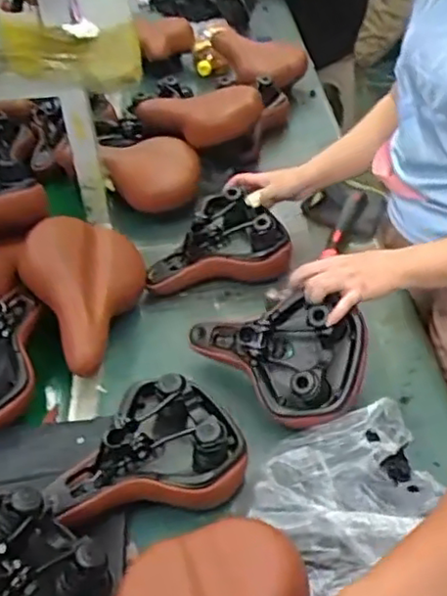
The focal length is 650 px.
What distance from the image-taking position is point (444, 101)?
804 millimetres

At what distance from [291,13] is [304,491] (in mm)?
1740

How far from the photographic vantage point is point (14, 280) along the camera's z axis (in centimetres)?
102.7

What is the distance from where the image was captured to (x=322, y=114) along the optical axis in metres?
1.549

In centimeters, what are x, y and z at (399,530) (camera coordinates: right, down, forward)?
(18.7, 24.7, 68.2)

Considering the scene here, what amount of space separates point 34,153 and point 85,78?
38.5 centimetres

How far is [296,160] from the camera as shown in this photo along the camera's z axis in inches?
56.40

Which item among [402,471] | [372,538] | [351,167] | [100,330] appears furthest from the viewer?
[351,167]

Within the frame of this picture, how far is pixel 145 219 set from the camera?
124.2 cm

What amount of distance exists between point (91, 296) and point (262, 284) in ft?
0.910

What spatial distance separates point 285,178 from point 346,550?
2.078 feet

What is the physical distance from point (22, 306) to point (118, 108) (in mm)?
633

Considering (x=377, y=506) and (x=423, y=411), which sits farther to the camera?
(x=423, y=411)

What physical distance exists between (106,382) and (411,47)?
24.59 inches

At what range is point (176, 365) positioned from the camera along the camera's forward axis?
1006mm

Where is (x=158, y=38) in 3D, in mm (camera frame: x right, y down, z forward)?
(-156, -631, 1610)

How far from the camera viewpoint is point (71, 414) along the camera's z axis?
0.962 meters

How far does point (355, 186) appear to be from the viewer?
3.953 feet

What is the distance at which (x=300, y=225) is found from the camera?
1.244 m

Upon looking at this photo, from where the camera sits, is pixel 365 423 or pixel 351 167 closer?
pixel 365 423

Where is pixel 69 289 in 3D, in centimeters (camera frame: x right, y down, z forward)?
(-23.0, -1.3, 100.3)

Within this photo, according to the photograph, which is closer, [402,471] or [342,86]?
[402,471]

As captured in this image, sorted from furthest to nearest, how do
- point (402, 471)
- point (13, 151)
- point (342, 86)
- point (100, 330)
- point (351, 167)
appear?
1. point (342, 86)
2. point (13, 151)
3. point (351, 167)
4. point (100, 330)
5. point (402, 471)
